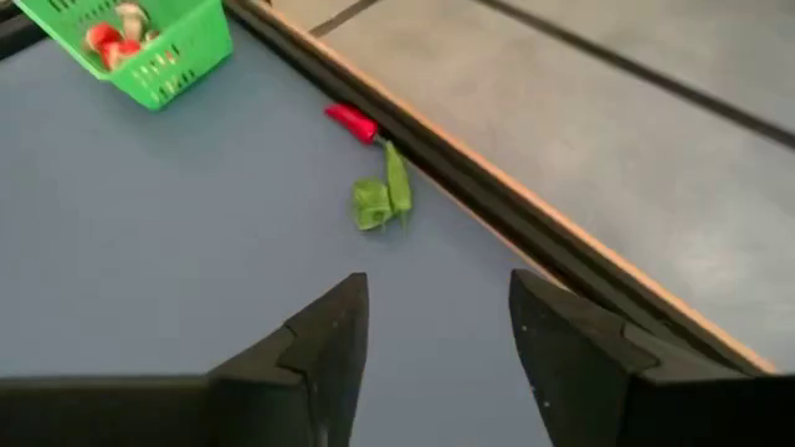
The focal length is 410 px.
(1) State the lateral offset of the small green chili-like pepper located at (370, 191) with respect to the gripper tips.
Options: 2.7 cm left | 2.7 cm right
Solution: 2.7 cm left
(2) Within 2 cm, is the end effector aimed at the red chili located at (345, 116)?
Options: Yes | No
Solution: No
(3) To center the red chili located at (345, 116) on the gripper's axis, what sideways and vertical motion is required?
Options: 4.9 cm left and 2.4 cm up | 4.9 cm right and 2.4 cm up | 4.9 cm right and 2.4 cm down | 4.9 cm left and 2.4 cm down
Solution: 4.9 cm left and 2.4 cm up
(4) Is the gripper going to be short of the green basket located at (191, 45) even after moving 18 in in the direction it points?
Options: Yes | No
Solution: No
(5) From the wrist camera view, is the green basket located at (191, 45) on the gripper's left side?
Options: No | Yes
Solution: Yes
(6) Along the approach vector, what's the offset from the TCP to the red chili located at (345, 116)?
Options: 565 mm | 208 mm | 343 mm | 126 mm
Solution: 208 mm
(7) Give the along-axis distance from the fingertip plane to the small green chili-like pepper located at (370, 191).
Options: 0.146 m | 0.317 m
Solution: 0.146 m
